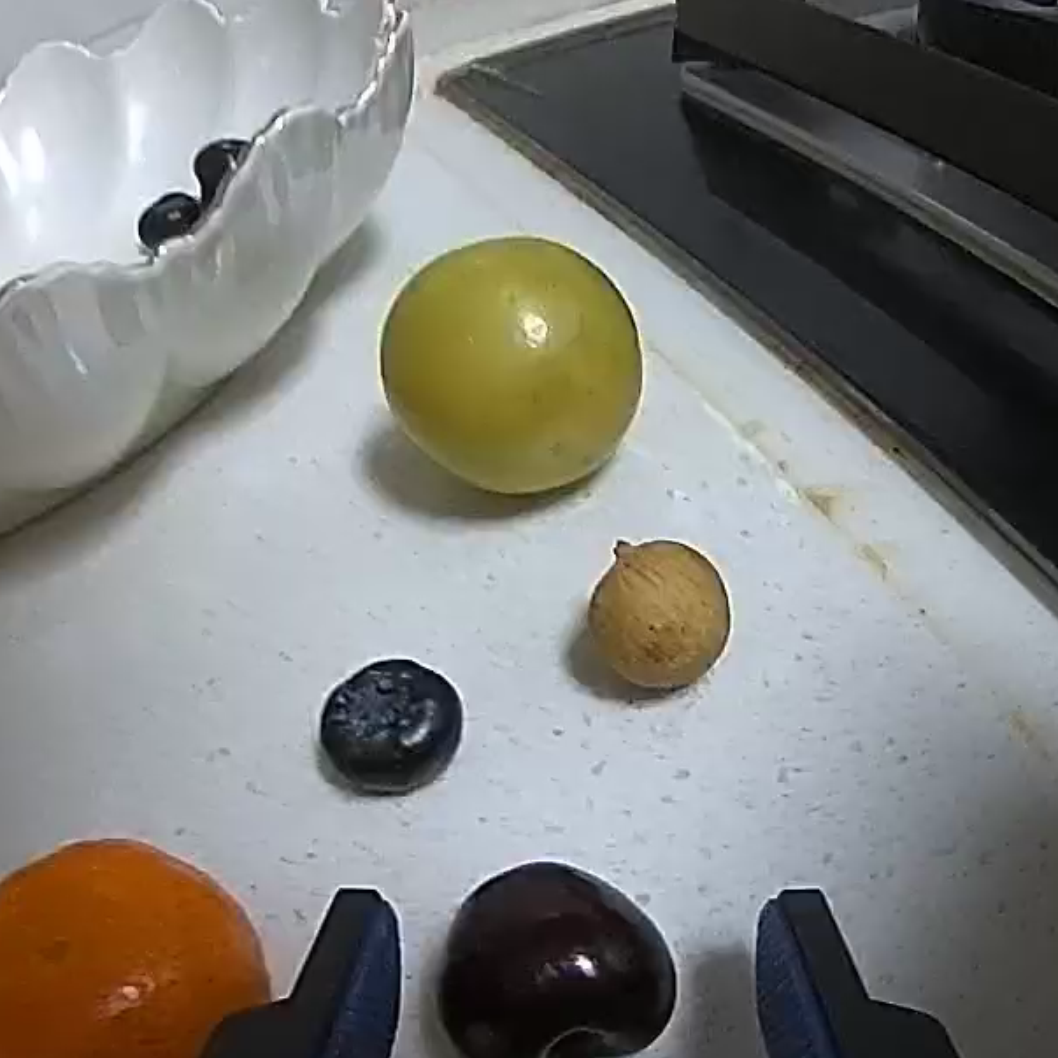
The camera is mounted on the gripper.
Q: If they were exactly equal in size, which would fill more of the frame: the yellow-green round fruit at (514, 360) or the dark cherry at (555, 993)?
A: the dark cherry
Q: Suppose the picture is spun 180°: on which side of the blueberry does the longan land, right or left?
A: left
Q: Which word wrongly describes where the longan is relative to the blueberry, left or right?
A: left
